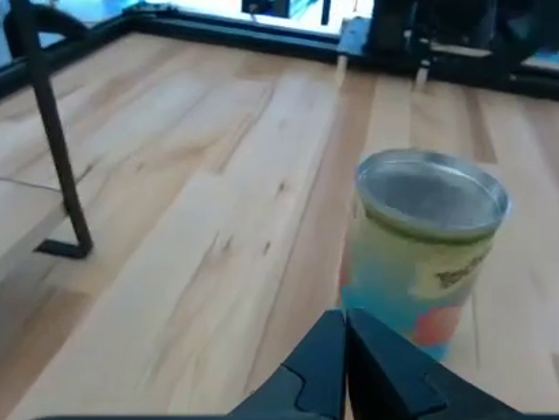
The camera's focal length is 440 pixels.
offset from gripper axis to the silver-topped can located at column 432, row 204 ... right: 0.047 meters and up: 0.008 meters
